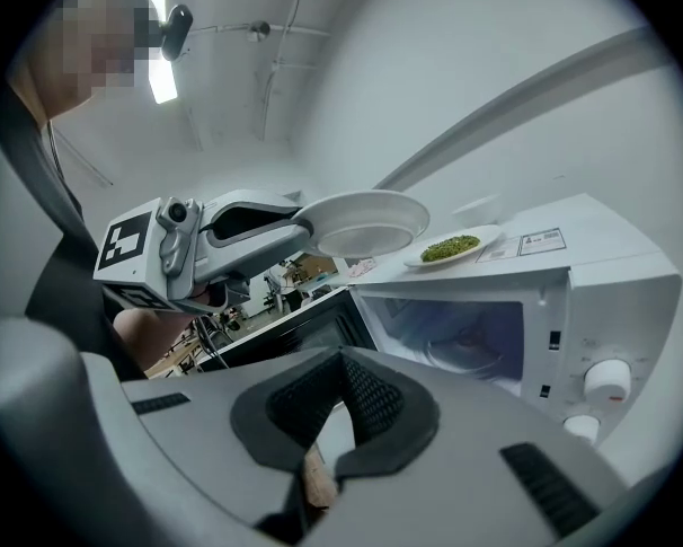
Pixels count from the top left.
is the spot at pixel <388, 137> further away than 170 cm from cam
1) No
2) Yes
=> 1
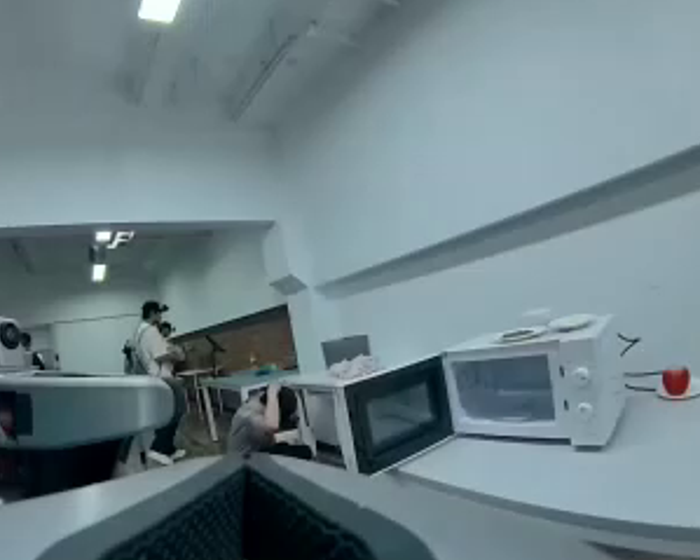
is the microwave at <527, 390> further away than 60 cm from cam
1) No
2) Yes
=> 2
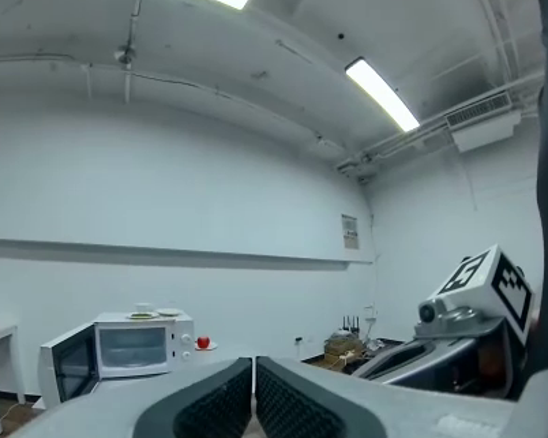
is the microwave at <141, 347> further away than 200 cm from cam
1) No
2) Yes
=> 1
